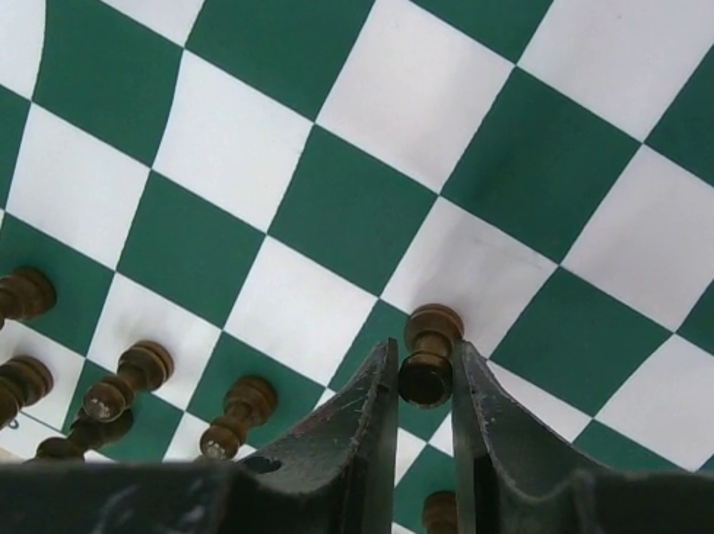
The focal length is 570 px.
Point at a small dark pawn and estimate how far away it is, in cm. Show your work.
Position in the image: (145, 366)
Opposite edges: (93, 418), (162, 349)
Size in pixels = √((162 − 93)² + (418 − 349)²) = 98 px
Actual size ≈ 2.8 cm
Distance from the camera = focal length × actual size ÷ size in pixels = 570 × 2.8 ÷ 98 = 16.3 cm
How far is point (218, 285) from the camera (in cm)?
17.2
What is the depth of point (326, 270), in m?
0.17
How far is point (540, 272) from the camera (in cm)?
15.6
